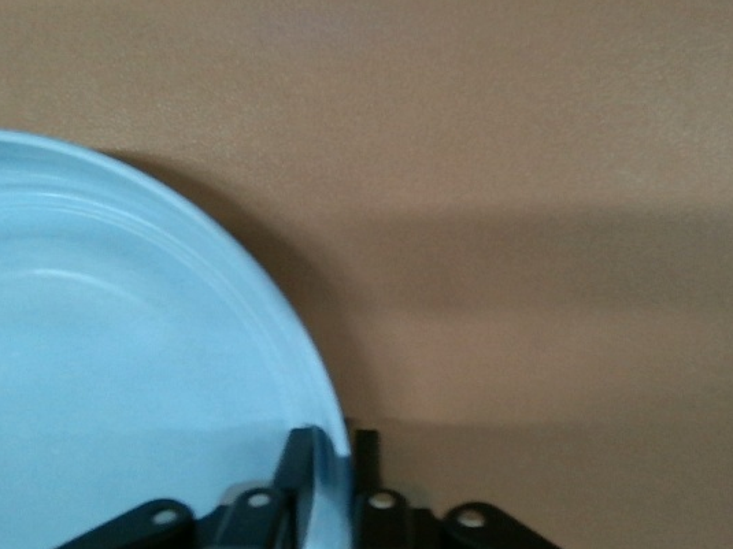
<question>Give an estimate of the distance between the surface at (x=440, y=159) and the sky-blue plate at (x=93, y=378).
(A) 11.9 cm (B) 20.7 cm</question>
<answer>A</answer>
<question>How far is the sky-blue plate at (x=93, y=378) from me, looking through this camera?
(A) 15.6 cm (B) 11.1 cm</question>
<answer>A</answer>
<question>Checking: how far is the surface at (x=429, y=106) from my camera right now?
(A) 21.3 cm (B) 44.2 cm (C) 14.7 cm (D) 30.7 cm</question>
<answer>C</answer>
<question>Looking at this photo, what's the depth of the surface at (x=447, y=286)?
(A) 23.5 cm (B) 6.6 cm (C) 15.4 cm (D) 10.0 cm</question>
<answer>C</answer>
<question>Compare the depth of the surface at (x=104, y=512) and the surface at (x=476, y=504); which is closer to the camera?
(A) the surface at (x=476, y=504) (B) the surface at (x=104, y=512)</question>
<answer>A</answer>
<question>For this image, determine the depth of the surface at (x=221, y=367).
(A) 15.1 cm (B) 23.5 cm</question>
<answer>A</answer>
